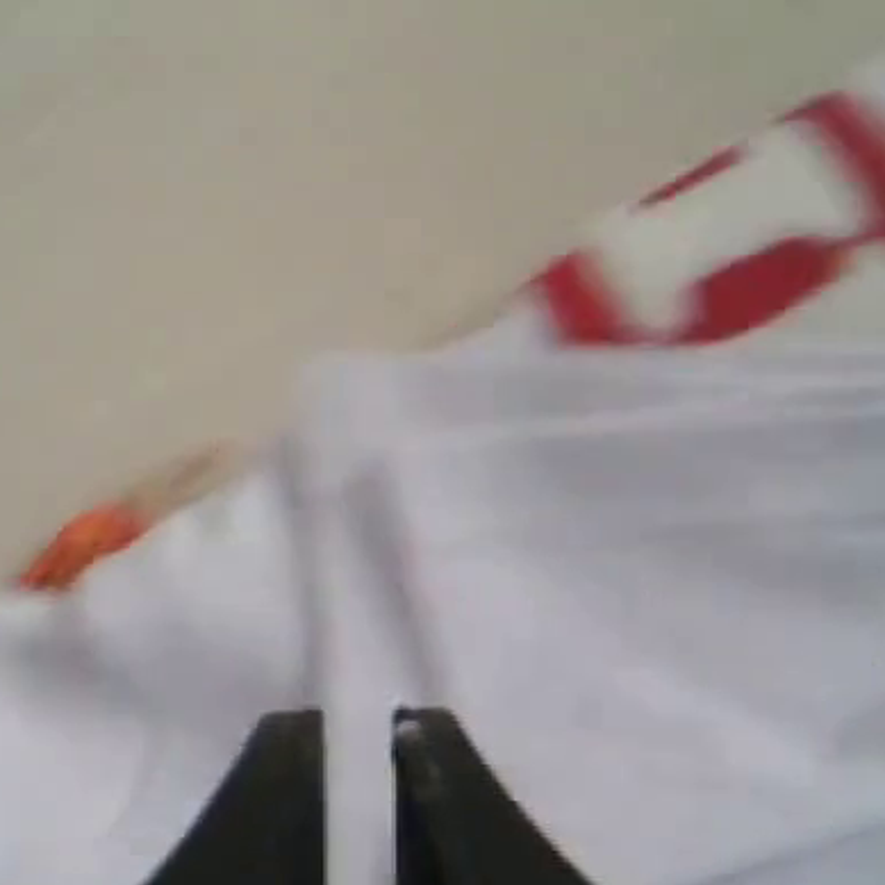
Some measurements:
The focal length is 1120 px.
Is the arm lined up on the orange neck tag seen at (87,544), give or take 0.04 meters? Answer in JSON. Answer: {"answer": false}
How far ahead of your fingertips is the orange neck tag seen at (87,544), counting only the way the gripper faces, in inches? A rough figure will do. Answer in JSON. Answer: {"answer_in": 5}
